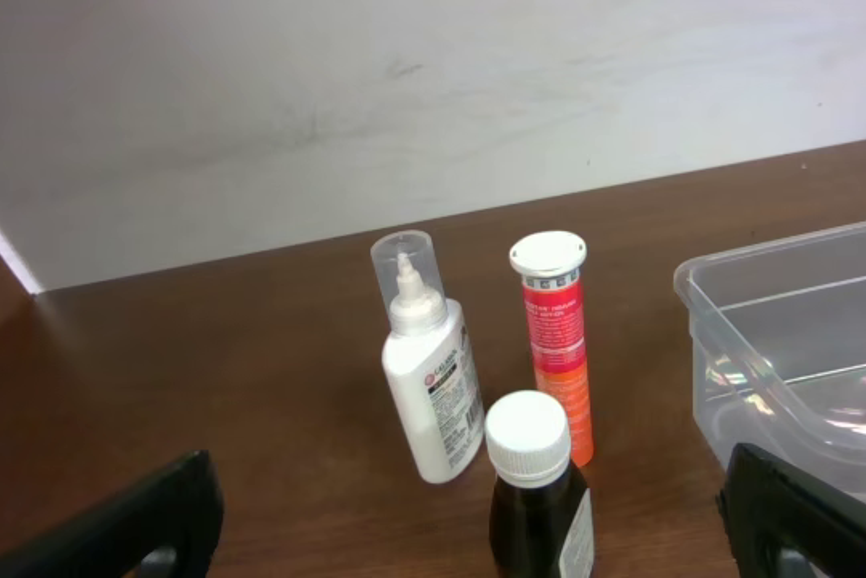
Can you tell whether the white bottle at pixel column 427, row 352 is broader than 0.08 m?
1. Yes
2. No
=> 2.
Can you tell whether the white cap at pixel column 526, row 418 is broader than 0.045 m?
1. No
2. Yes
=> 1.
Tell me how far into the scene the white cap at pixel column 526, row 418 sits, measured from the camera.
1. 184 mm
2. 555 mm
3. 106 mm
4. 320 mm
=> 1.
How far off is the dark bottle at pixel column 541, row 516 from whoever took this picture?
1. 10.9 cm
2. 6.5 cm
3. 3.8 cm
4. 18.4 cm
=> 4.
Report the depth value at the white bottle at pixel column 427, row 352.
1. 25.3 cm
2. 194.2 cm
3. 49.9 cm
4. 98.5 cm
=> 1.
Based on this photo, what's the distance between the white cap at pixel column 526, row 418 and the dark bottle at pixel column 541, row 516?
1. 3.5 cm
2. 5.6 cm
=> 1.
